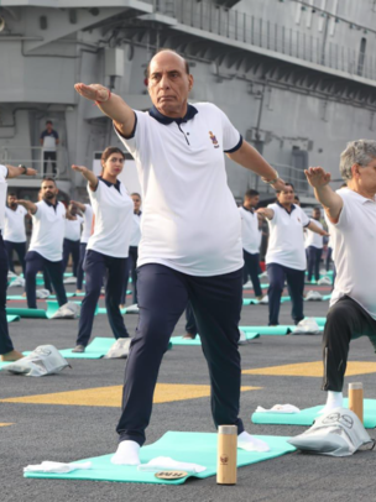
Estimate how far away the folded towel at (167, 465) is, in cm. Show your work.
Edge pixels: (138, 465), (206, 467)
Real size ~ 34.3 cm
Size in pixels = sqrt((206 - 138)**2 + (467 - 465)**2) = 68 px
Focal length ~ 1210 px
Depth = focal length * real size / size in pixels = 1210 * 34.3 / 68 = 610.3 cm
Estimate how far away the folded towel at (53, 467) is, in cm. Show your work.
Edge pixels: (25, 466), (90, 467)
Real size ~ 31.7 cm
Size in pixels = sqrt((90 - 25)**2 + (467 - 466)**2) = 65 px
Depth = focal length * real size / size in pixels = 1210 * 31.7 / 65 = 590.1 cm
